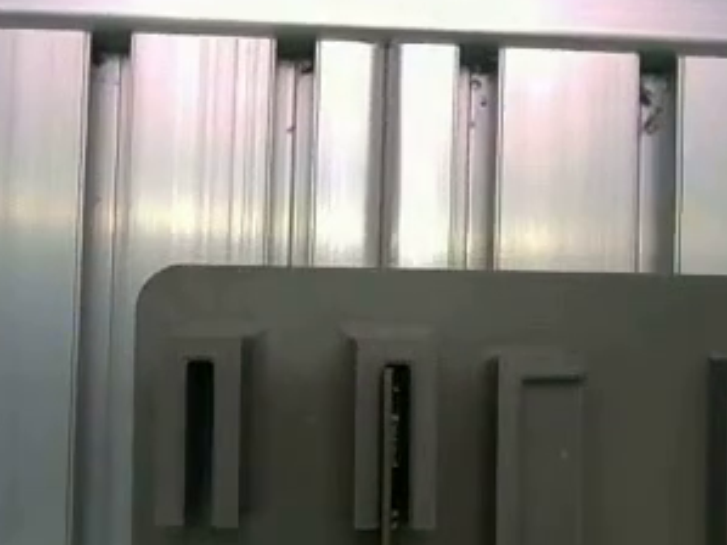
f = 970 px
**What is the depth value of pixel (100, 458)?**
Roughly 20cm.

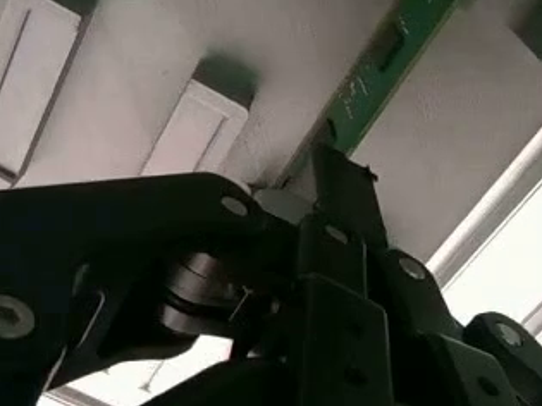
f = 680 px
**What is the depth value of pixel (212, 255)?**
Roughly 11cm.

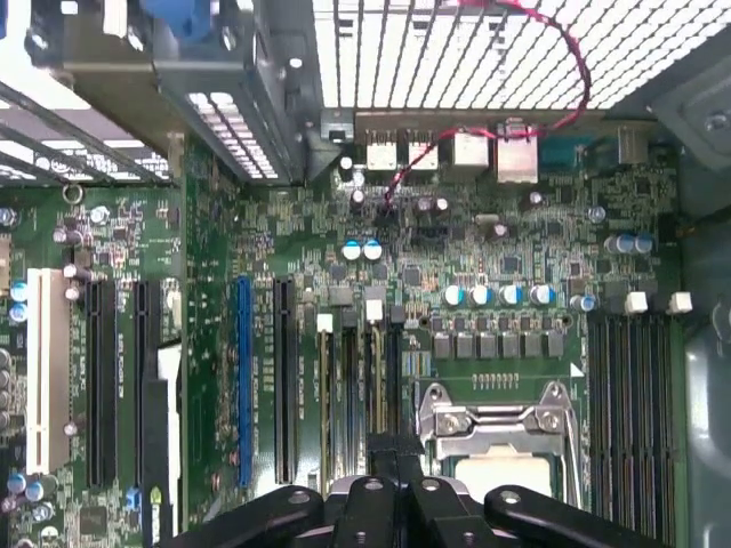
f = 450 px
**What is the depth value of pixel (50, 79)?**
Roughly 11cm.

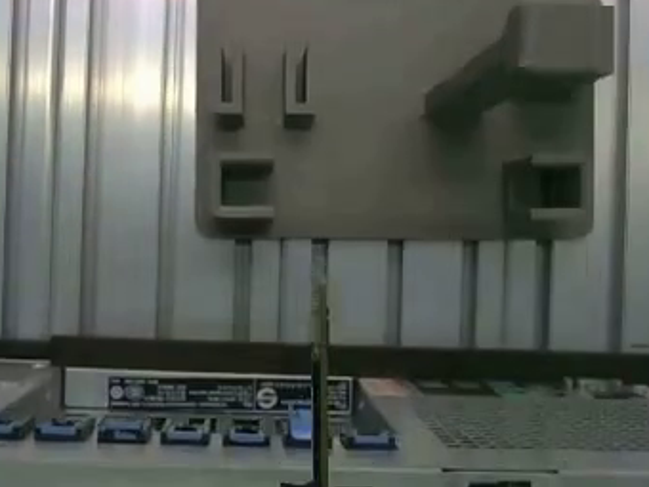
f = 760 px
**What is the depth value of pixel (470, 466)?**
Roughly 23cm.

